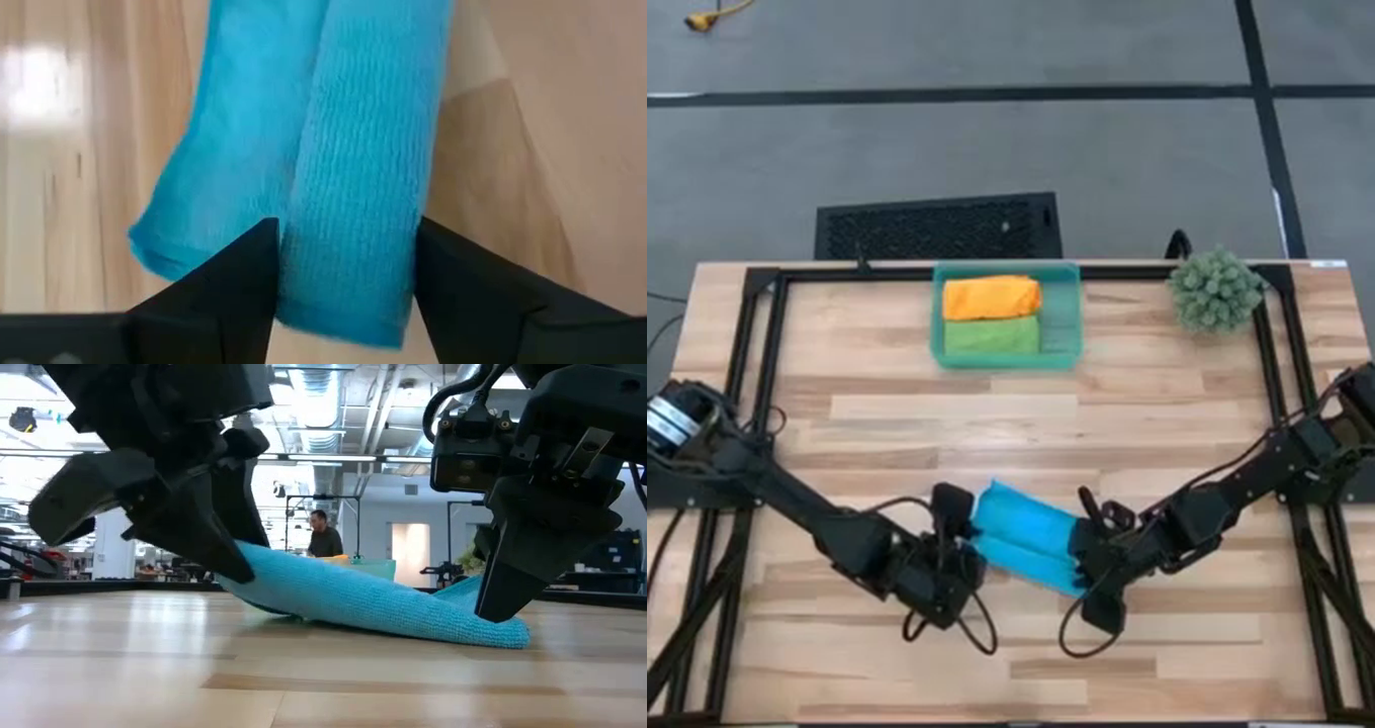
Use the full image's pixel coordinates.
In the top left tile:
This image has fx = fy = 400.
### How much does the wrist need to advance for the fingertips to be even with the sky blue towel @ (324, 124)?
approx. 0.3 in

### What's the end-effector-frame vertical offset between the gripper's line and the sky blue towel @ (324, 124)?
1.1 in up

